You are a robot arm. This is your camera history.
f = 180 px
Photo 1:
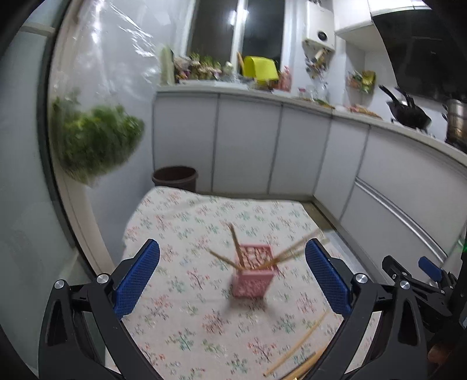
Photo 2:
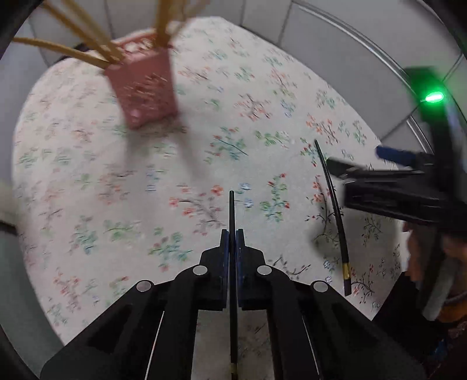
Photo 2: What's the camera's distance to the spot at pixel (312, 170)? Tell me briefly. Maybe 0.167 m.
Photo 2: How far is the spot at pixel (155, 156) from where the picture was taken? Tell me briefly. 0.156 m, roughly.
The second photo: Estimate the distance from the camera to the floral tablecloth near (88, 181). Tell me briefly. About 0.139 m from the camera.
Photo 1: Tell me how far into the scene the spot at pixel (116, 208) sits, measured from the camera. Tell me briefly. Roughly 0.594 m from the viewpoint.
